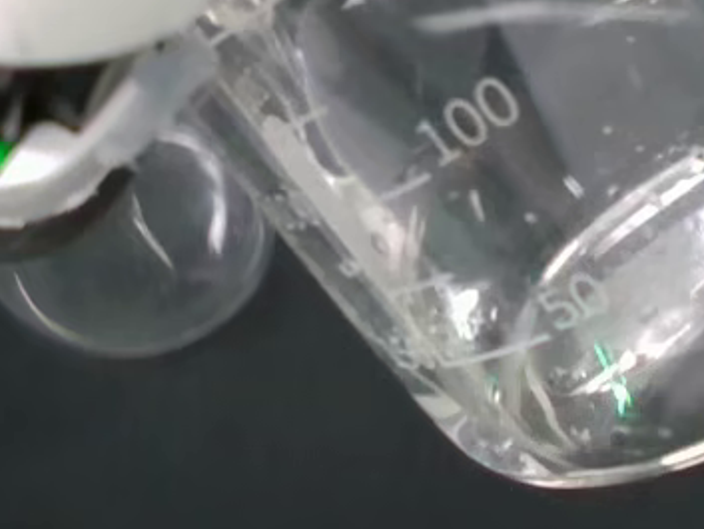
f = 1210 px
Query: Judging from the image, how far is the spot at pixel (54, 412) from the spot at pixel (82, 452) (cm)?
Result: The distance from the spot at pixel (54, 412) to the spot at pixel (82, 452) is 1.1 cm.
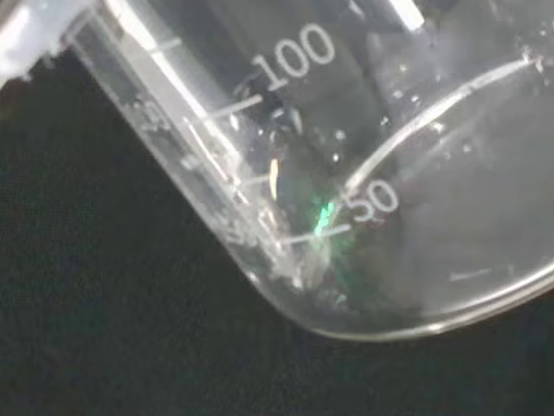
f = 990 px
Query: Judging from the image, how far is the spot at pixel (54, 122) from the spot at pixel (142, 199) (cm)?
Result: The distance from the spot at pixel (54, 122) to the spot at pixel (142, 199) is 2.9 cm.
